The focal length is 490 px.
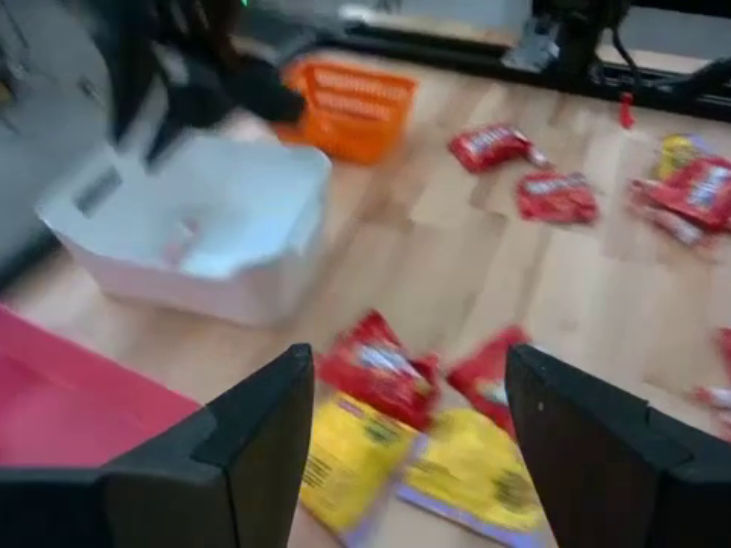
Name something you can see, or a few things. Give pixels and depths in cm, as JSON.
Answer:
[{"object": "yellow packets", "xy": [477, 477], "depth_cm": 29.4}, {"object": "red candy packets", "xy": [381, 366], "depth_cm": 33.9}]

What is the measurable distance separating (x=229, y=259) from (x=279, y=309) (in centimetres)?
8.7

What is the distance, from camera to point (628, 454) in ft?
0.209

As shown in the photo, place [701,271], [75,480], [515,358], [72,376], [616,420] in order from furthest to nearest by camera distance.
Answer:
[701,271] → [72,376] → [515,358] → [616,420] → [75,480]

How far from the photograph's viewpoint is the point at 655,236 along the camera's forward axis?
452 millimetres

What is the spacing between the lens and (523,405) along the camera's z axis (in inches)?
3.78

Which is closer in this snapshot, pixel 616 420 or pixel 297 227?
pixel 616 420

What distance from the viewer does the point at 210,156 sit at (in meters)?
0.444

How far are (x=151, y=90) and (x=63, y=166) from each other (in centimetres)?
214.9

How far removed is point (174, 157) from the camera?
1.487ft

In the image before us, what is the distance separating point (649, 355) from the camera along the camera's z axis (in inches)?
14.29

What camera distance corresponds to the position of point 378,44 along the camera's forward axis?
2.384ft

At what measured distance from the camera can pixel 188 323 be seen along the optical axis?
0.393 m

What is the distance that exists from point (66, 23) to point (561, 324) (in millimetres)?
3973

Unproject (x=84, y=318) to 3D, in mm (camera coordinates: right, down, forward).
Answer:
(-229, 37, 399)

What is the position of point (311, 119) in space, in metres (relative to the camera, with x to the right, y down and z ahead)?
(-0.057, -0.163, 0.522)

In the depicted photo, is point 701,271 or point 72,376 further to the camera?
point 701,271

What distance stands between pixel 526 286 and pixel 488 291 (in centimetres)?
3.3
